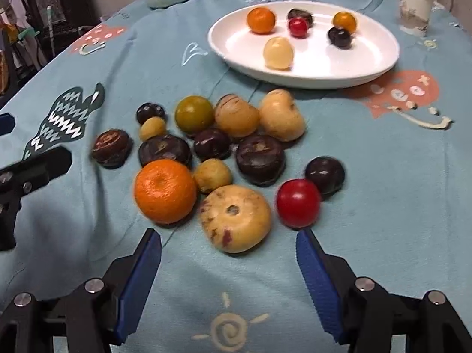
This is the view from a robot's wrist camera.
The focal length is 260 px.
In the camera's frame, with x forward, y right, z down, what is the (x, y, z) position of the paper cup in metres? [0.307, 0.314, -0.267]
